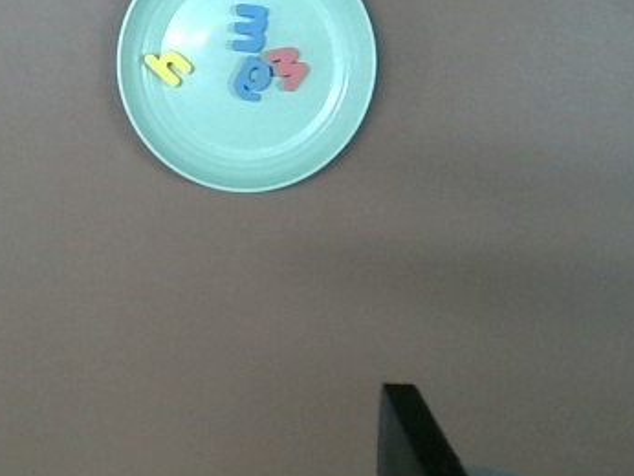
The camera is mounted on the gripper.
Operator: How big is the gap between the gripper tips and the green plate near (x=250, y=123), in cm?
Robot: Close to 41.6 cm.
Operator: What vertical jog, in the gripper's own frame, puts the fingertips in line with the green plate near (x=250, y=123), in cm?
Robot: It's 4.8 cm up in the gripper's frame.
